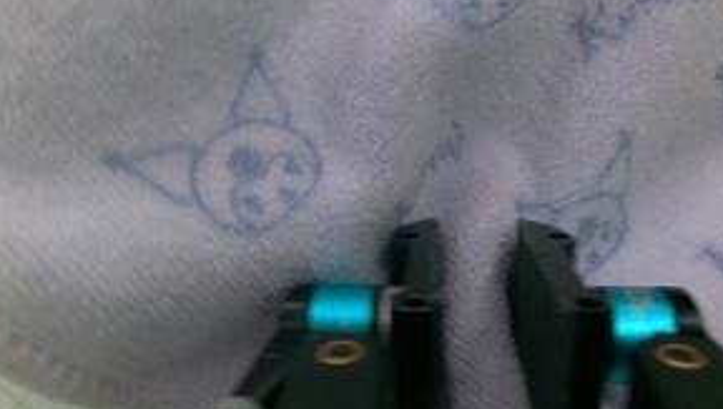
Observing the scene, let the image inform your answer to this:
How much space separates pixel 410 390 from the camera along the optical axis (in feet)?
0.255

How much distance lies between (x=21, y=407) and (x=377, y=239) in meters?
0.079

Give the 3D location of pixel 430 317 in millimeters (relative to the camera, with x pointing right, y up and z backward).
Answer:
(10, -16, -76)

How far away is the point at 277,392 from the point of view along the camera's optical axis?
0.231 ft

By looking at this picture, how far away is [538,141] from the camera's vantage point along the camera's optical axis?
113mm

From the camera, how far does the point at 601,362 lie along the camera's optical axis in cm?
7.2

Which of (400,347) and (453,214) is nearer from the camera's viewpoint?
(400,347)

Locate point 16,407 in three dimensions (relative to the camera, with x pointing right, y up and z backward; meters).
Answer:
(-0.067, -0.040, -0.112)

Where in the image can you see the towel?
[204, 91]

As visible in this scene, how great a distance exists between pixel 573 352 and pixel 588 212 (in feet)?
0.145

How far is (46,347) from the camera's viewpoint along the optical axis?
0.090 metres

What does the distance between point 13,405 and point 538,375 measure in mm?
102

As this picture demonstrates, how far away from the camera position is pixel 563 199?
109 mm

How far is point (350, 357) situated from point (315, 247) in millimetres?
26

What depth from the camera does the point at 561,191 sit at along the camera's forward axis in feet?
0.360

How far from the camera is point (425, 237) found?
9.5cm

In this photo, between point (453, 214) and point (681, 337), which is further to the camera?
point (453, 214)

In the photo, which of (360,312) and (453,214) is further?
(453,214)
